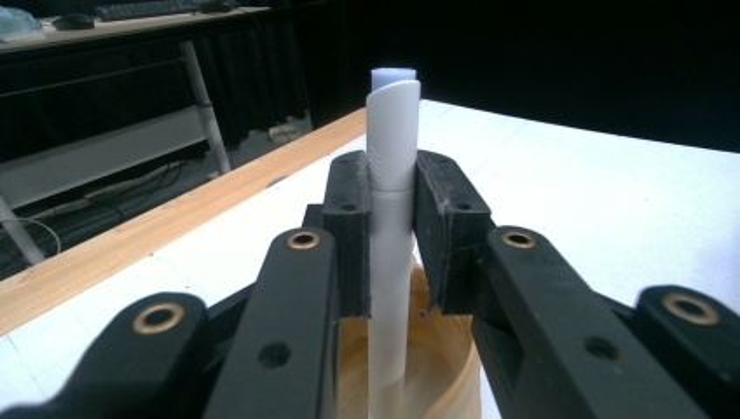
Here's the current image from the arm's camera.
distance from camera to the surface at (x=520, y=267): 69 millimeters
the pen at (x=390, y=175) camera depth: 107 millimeters
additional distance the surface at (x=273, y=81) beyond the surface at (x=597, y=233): 1854 millimeters
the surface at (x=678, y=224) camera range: 282 millimeters
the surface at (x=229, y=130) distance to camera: 2016 millimeters
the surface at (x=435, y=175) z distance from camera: 101 millimeters
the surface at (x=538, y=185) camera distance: 337 millimeters
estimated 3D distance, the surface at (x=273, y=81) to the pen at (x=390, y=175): 2215 millimeters
